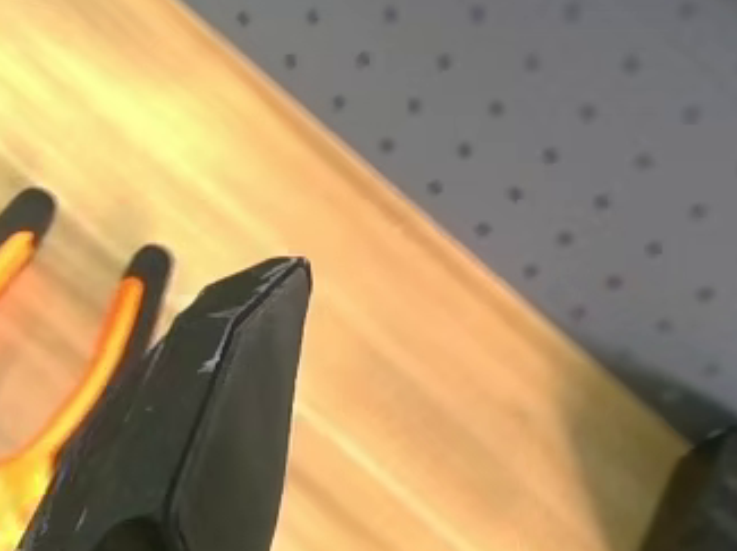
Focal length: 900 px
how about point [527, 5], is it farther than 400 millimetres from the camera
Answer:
no
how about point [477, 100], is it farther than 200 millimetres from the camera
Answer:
yes
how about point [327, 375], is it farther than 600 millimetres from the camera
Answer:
no
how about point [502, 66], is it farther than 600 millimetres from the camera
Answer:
no
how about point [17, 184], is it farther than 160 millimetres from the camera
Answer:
yes
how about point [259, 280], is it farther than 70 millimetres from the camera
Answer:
yes
